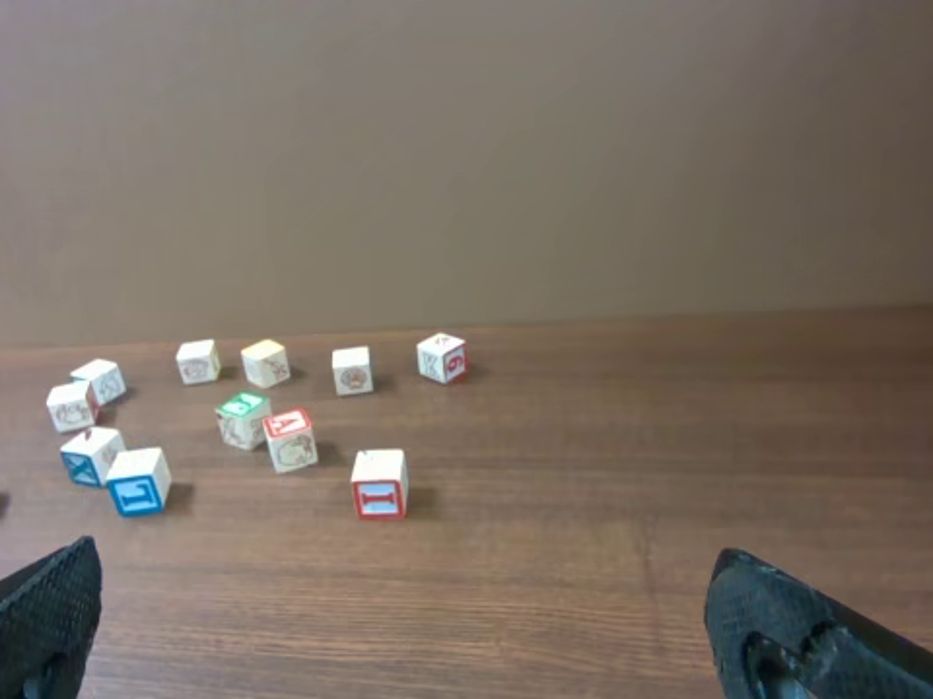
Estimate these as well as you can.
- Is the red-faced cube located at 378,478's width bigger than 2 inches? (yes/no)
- No
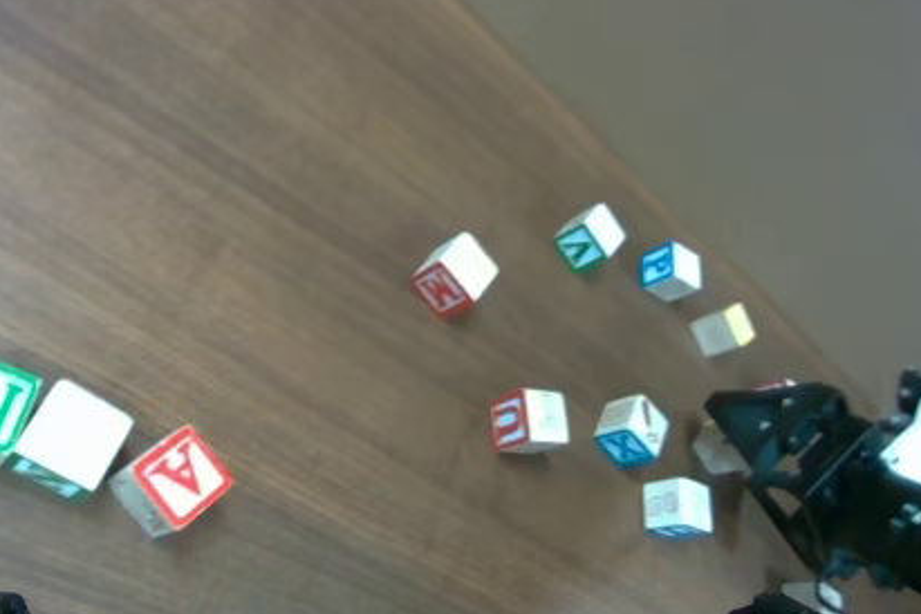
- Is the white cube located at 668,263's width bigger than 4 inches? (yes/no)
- No
